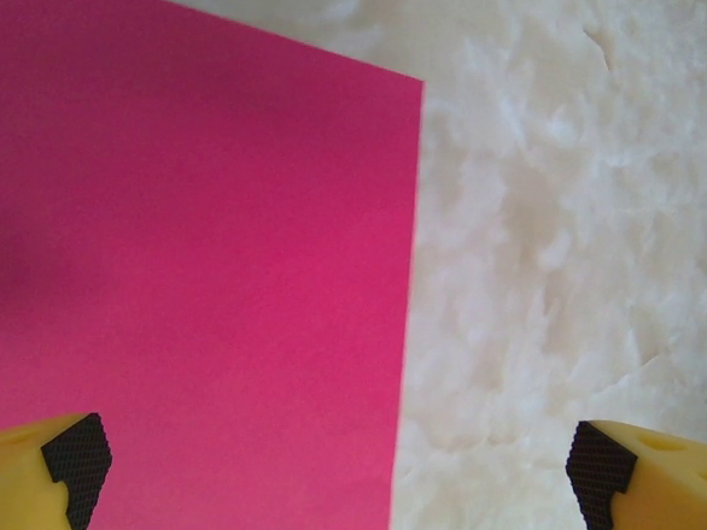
<question>From this vantage point, how far off is point (168, 300) in millimeters? Roughly is fine.</question>
<answer>As far as I can tell, point (168, 300) is 134 millimetres from the camera.</answer>
<question>how far away is point (76, 19) from the camera in this shot
(in millimeters) Roughly is fine.</question>
<answer>Along the camera's viewing axis, point (76, 19) is 118 millimetres out.</answer>
<question>Estimate, in the real 3D scene, the distance from point (625, 290) to point (430, 170). (in millimeters) Roughly is fine.</question>
<answer>The actual distance between point (625, 290) and point (430, 170) is close to 150 millimetres.</answer>
<question>Point (13, 278) or point (430, 170): which one is farther away from the camera?</question>
<answer>Between point (13, 278) and point (430, 170), the one lying at greater depth is point (430, 170).</answer>
<question>What is the depth value of point (284, 420) in millimeters? Roughly is fine.</question>
<answer>Seen from the camera, point (284, 420) lies at a depth of 156 millimetres.</answer>
<question>When you look at this picture and think about how far things are from the camera, which would you say is nearer, point (625, 290) or point (373, 52)?</question>
<answer>Between point (625, 290) and point (373, 52), the lens is nearest to point (373, 52).</answer>
